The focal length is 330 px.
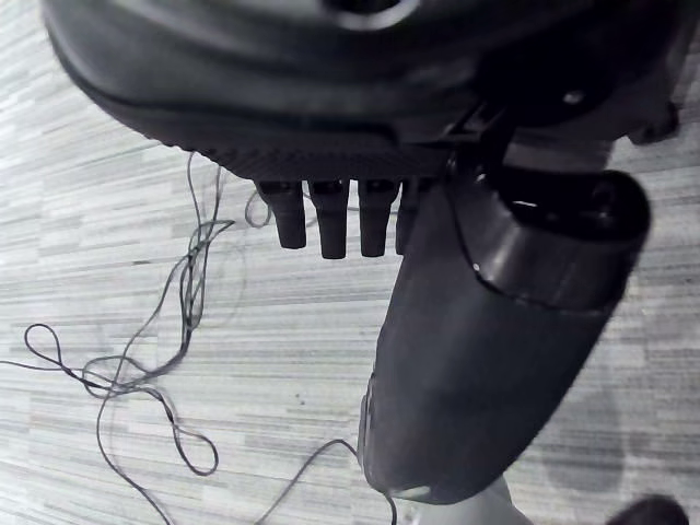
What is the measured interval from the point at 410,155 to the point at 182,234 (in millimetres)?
912

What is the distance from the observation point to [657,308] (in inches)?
19.70

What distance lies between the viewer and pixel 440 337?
6.9 centimetres

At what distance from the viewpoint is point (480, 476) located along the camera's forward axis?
0.336 feet

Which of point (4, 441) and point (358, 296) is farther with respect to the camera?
point (4, 441)

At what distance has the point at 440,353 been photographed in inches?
2.77

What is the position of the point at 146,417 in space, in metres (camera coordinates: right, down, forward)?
(-0.537, 0.350, 0.817)

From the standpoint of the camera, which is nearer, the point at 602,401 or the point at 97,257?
the point at 602,401

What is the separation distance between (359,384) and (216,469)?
1.293ft

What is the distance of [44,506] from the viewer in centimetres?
91.2

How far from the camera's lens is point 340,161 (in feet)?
0.207

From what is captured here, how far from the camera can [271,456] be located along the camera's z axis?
689 mm

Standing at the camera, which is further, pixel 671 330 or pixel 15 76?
pixel 15 76

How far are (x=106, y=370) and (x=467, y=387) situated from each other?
109.7 cm

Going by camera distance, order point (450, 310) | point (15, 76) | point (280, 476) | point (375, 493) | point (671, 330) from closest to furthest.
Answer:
1. point (450, 310)
2. point (671, 330)
3. point (375, 493)
4. point (280, 476)
5. point (15, 76)

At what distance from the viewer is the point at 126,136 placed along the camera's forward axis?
942 mm

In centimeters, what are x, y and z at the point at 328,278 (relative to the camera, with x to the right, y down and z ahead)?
(-7.5, 0.7, 69.0)

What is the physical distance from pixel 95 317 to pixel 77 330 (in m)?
0.082

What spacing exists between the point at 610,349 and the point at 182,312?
34.70 inches

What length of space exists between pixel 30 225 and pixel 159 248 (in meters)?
0.583

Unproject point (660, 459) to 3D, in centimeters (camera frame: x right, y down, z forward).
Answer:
(44.2, 27.6, 48.6)

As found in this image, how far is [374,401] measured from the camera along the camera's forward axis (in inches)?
4.21

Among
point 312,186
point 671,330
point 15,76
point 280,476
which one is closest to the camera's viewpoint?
point 312,186
